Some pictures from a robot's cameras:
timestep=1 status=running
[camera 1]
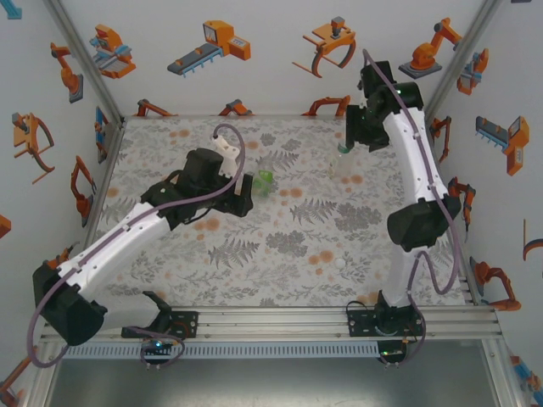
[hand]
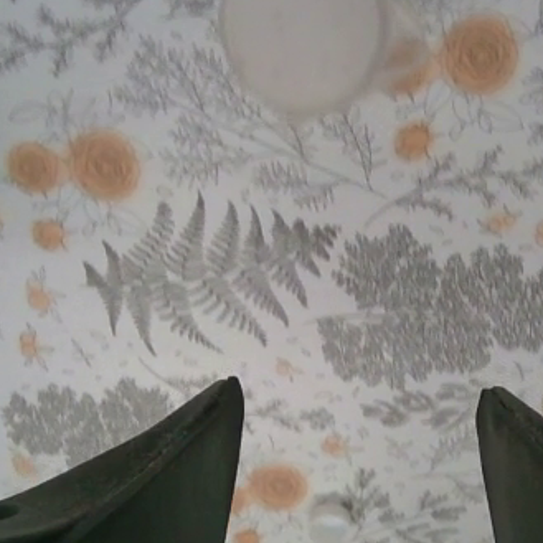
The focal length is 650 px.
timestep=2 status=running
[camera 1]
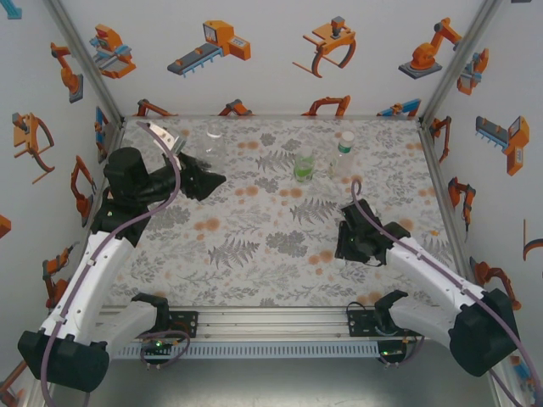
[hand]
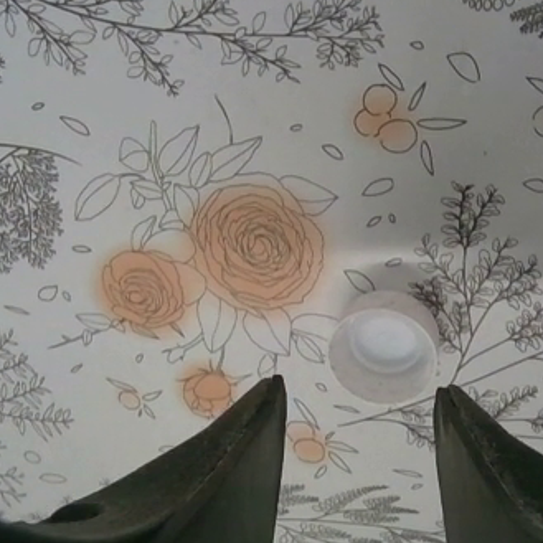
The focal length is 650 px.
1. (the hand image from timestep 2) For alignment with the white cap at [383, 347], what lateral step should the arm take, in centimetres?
0.6 right
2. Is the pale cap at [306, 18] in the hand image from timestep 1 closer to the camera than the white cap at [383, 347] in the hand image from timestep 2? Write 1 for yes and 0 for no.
1
